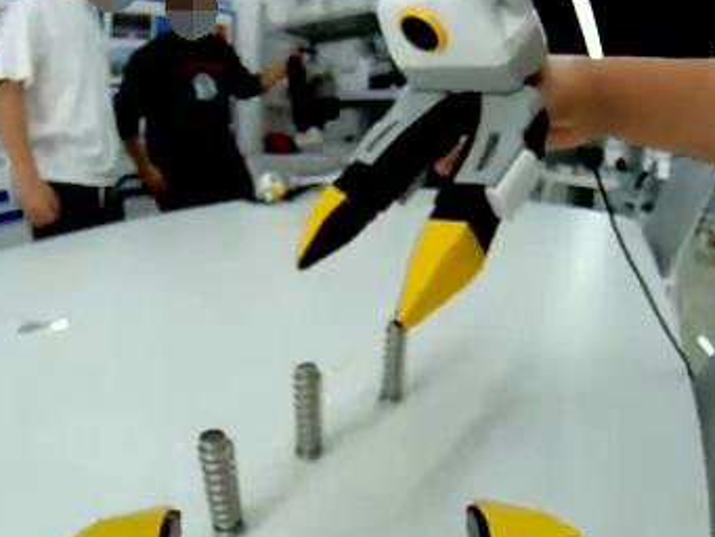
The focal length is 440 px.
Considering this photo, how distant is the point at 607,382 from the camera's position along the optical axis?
0.323 metres

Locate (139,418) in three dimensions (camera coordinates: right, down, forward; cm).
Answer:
(-14.5, 10.0, 26.0)

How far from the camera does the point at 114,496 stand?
188 mm

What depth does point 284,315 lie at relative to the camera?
45.1cm

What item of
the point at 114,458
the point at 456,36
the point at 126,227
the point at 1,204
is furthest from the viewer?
the point at 1,204

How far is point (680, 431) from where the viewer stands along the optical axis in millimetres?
249

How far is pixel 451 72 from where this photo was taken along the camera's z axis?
0.215 metres

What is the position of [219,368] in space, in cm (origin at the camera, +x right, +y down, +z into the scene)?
(-11.0, 7.9, 33.6)

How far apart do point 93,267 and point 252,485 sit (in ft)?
1.845

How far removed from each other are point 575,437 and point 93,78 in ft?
4.309

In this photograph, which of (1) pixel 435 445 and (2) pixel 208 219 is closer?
(1) pixel 435 445

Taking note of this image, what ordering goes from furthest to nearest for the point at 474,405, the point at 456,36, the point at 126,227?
the point at 126,227 > the point at 474,405 > the point at 456,36

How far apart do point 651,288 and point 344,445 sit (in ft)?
1.898

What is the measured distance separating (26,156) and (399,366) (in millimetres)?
1030

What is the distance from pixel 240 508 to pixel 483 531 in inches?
5.35

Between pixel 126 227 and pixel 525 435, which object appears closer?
pixel 525 435

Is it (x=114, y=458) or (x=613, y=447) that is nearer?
(x=114, y=458)

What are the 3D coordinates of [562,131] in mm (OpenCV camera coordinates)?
(125, -84, 240)

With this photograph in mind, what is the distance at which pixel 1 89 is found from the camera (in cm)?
75.5

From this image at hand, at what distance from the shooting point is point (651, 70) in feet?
0.667

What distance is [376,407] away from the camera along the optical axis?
0.293 meters

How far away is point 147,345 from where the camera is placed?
369mm

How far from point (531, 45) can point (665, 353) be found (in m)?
0.352
